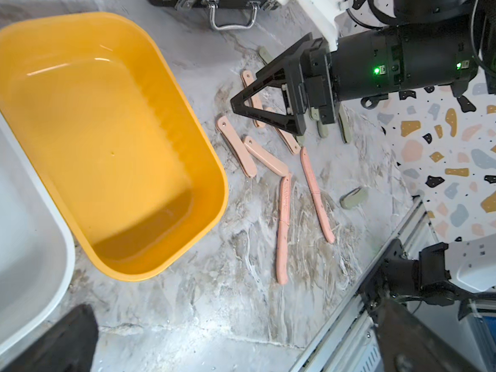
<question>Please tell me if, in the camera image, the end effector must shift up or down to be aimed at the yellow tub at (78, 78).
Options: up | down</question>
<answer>up</answer>
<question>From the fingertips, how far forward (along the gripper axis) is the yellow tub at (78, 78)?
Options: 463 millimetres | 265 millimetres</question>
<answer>265 millimetres</answer>
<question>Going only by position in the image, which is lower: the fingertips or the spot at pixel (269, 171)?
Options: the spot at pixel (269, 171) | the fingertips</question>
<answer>the fingertips</answer>
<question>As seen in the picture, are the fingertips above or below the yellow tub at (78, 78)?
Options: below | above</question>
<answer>below</answer>
